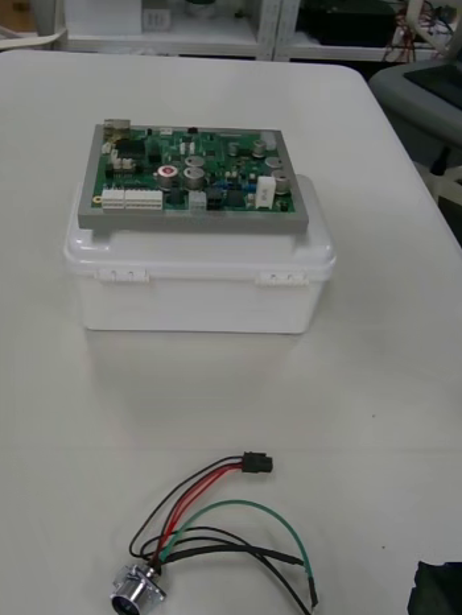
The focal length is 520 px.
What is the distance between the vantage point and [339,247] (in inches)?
26.50

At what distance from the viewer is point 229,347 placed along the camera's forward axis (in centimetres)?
52.9

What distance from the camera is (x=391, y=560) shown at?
0.389m

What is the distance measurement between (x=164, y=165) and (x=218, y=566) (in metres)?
0.352

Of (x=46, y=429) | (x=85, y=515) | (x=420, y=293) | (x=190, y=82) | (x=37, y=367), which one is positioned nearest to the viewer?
(x=85, y=515)

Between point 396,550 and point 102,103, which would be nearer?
point 396,550

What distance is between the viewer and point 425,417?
0.491 meters

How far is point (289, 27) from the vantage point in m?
2.713

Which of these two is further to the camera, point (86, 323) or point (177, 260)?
point (86, 323)

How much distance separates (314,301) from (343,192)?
325 millimetres

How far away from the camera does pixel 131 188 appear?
18.49 inches

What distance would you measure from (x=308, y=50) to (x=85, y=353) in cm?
273.3

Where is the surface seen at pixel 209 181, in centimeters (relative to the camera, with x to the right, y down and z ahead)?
(-2.0, -11.1, 46.9)

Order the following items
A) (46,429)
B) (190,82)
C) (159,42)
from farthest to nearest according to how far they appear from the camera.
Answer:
(159,42)
(190,82)
(46,429)

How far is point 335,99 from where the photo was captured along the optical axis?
1.013 meters

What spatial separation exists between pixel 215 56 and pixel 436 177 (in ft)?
4.779

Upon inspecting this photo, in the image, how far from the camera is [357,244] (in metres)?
0.681

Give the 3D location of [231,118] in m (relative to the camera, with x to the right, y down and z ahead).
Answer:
(0.000, -0.322, 0.911)

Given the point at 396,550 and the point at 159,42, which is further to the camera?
the point at 159,42

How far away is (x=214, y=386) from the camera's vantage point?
492 millimetres

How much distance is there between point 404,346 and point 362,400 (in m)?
0.095

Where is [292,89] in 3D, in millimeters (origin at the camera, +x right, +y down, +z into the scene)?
(116, -416, 1032)

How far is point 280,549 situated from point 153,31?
2.909 m
